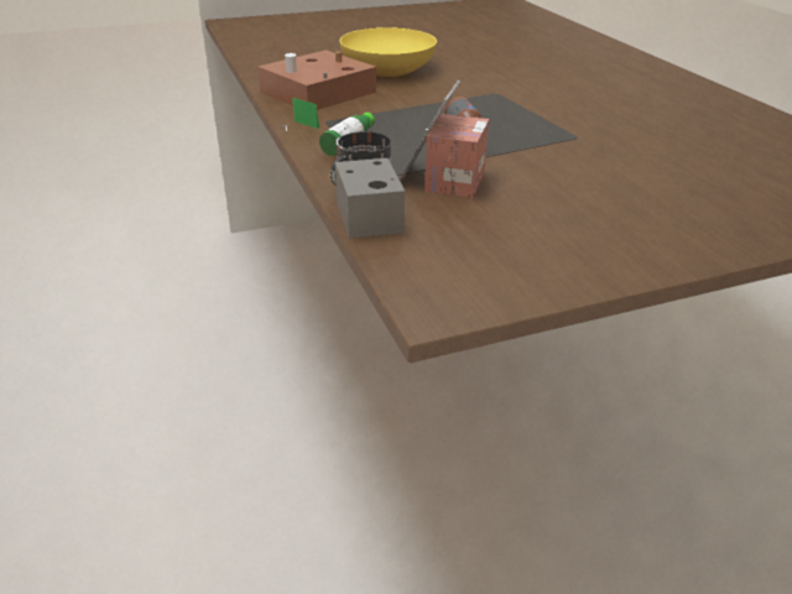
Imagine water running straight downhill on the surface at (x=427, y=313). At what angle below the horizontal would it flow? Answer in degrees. 0
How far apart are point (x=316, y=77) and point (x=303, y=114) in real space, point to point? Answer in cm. 14
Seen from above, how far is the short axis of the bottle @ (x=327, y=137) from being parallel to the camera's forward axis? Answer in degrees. 62
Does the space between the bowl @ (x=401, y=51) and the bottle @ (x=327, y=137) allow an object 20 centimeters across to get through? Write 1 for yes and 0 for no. 1
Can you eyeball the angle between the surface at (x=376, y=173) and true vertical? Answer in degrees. 90
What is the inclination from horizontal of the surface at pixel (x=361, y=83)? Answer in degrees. 90
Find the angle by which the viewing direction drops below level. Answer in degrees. 34
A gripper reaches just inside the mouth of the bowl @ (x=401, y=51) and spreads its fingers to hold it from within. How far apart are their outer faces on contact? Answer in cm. 24
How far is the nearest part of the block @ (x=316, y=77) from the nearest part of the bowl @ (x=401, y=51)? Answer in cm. 2
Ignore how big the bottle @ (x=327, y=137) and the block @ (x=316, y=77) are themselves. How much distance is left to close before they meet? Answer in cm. 16
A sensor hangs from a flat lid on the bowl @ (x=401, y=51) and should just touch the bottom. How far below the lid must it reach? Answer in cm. 7
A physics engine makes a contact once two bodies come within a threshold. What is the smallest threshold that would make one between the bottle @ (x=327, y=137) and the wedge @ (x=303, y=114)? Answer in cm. 8
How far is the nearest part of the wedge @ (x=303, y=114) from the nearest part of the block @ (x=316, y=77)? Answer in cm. 5
